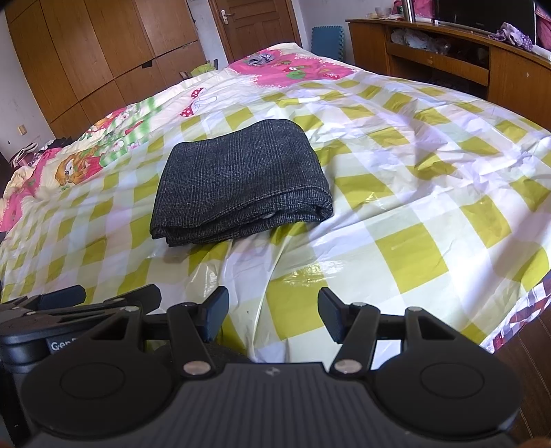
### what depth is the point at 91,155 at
697 mm

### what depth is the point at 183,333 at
72 mm

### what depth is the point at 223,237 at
278 mm

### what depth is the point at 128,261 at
317 mm

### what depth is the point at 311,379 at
52 mm

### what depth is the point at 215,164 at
331 mm

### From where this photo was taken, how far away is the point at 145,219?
366 mm

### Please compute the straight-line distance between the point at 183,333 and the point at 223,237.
210 mm

